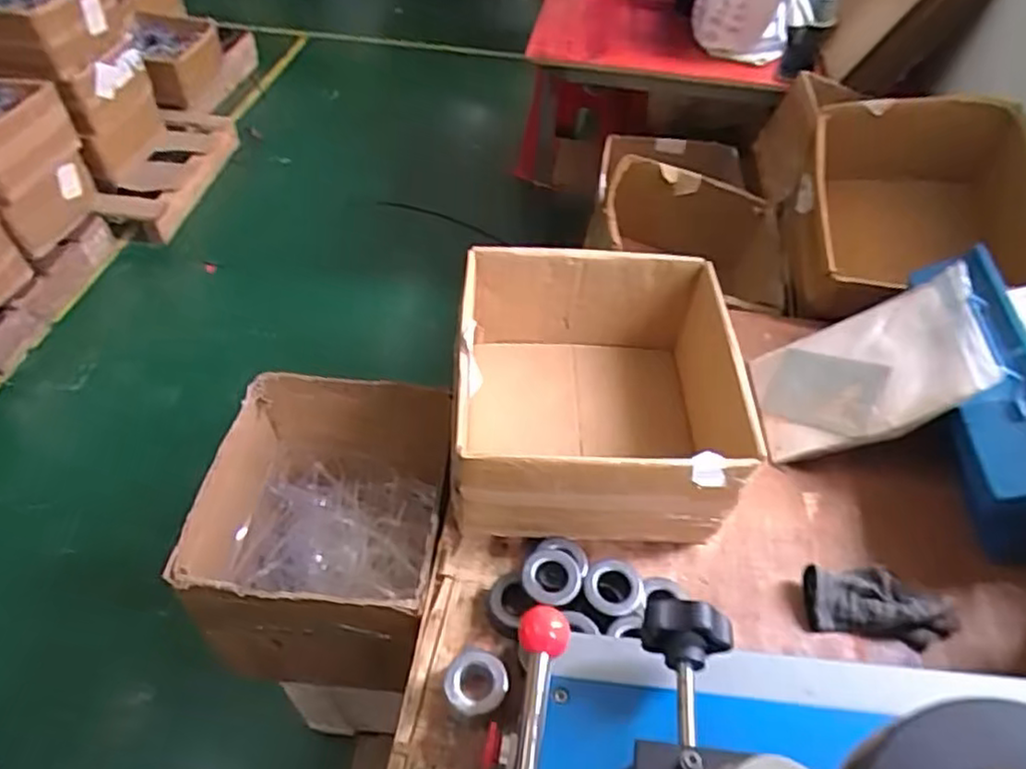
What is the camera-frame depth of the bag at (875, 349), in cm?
86.9
